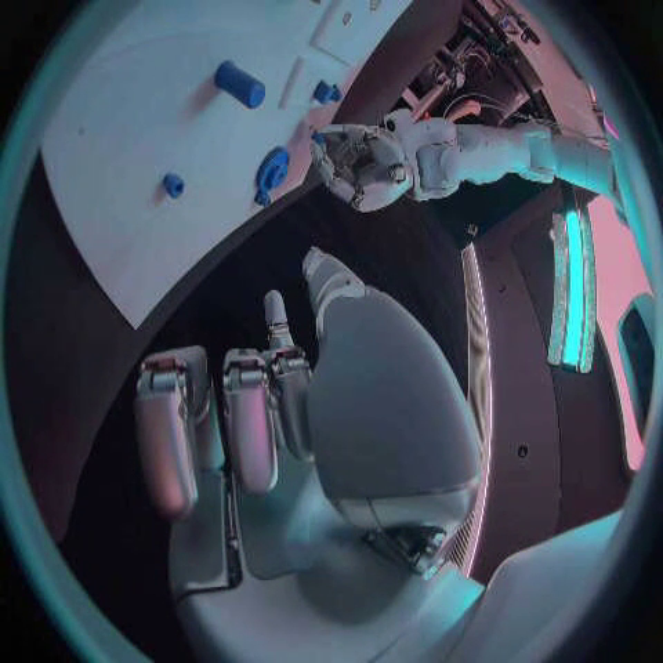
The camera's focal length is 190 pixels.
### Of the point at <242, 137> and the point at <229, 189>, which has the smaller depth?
The point at <242, 137>.

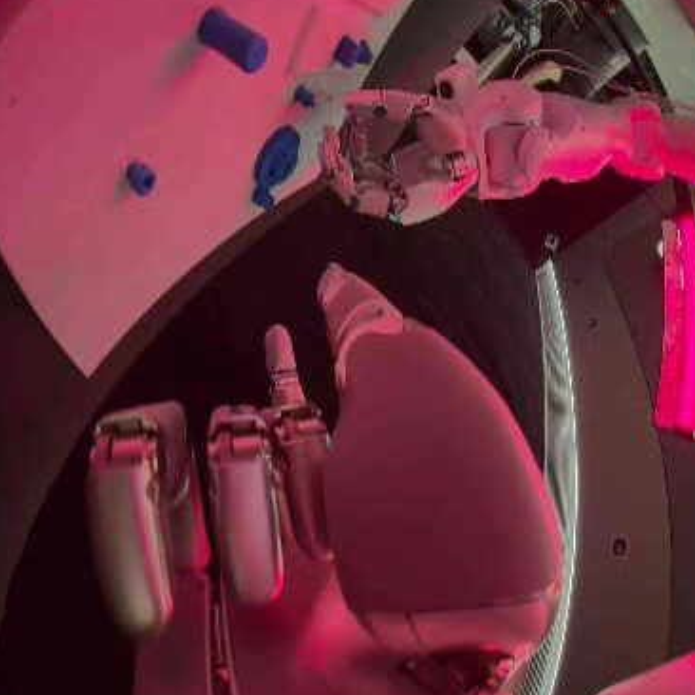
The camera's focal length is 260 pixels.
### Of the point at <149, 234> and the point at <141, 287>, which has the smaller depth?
The point at <149, 234>.

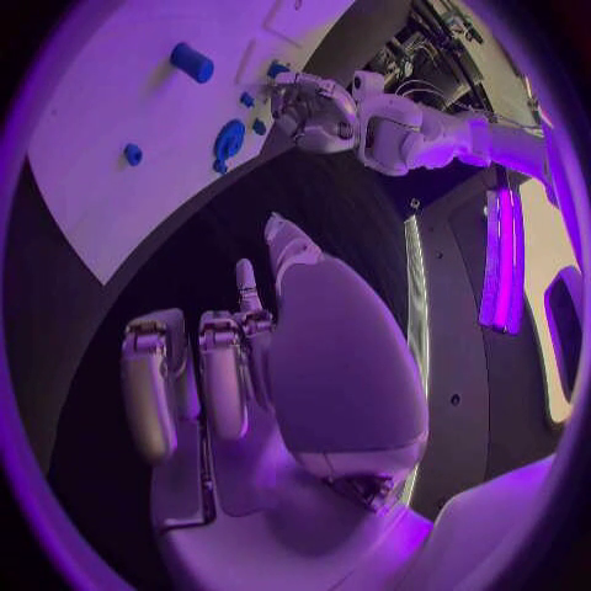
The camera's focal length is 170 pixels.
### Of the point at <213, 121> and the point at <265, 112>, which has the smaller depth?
The point at <213, 121>.

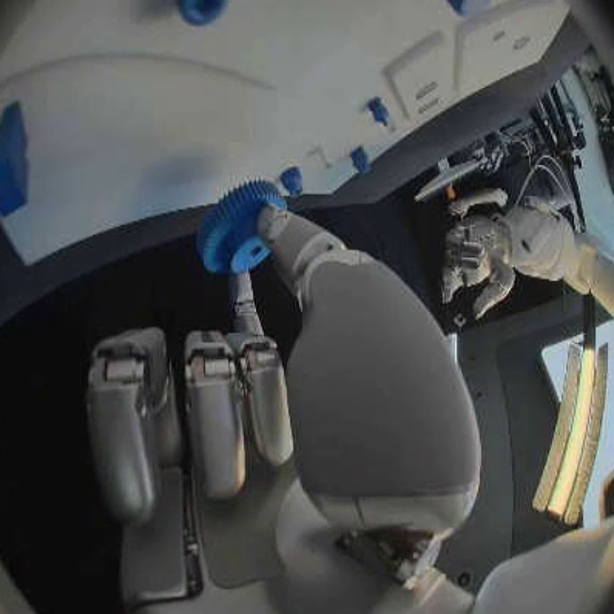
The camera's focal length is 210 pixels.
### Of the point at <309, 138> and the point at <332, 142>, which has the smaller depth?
The point at <309, 138>.

